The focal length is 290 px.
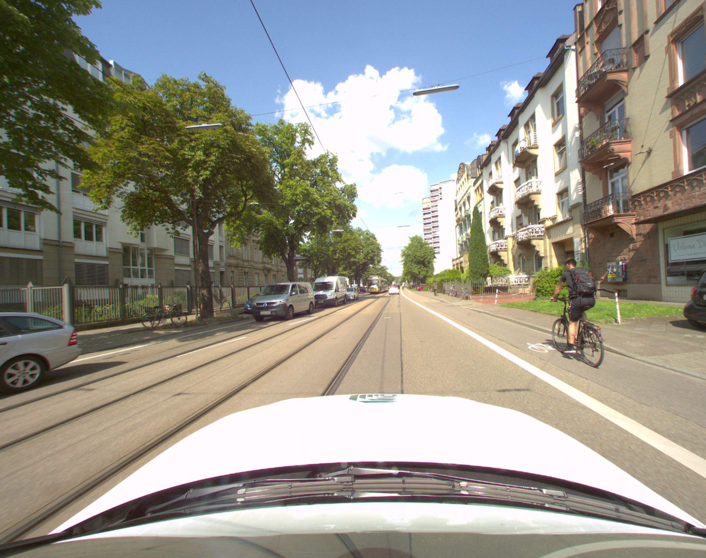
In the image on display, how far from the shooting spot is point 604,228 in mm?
15467

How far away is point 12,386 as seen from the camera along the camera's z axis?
5287mm

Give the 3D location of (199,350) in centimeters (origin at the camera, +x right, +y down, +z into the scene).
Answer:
(-406, 188, 804)

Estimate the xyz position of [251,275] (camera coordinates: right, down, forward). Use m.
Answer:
(-13.90, -0.42, 41.36)

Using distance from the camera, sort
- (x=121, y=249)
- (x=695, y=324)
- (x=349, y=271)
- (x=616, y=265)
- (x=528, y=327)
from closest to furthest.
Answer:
(x=695, y=324) → (x=528, y=327) → (x=616, y=265) → (x=121, y=249) → (x=349, y=271)

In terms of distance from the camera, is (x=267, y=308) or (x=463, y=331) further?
(x=267, y=308)

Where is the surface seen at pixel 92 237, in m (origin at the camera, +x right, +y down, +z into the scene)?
(-17.65, -2.75, 21.09)

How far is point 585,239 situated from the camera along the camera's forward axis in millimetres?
17140

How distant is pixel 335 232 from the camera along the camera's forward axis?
44356 millimetres

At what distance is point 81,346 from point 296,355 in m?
4.34

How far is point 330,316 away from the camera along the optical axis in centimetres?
1523

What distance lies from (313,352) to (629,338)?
7470 millimetres

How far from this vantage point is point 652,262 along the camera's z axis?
12.6 meters

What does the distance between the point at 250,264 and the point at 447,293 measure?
87.4ft

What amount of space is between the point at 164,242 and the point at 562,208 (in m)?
32.1

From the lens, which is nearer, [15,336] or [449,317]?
[15,336]

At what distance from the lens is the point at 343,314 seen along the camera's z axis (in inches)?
634

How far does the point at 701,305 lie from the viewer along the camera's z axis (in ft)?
21.2

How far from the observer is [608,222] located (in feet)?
49.2

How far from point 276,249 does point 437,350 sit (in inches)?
873

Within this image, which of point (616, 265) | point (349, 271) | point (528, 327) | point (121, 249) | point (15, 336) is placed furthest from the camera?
point (349, 271)

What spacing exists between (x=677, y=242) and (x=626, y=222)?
2.48 metres

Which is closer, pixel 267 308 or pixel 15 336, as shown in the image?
pixel 15 336
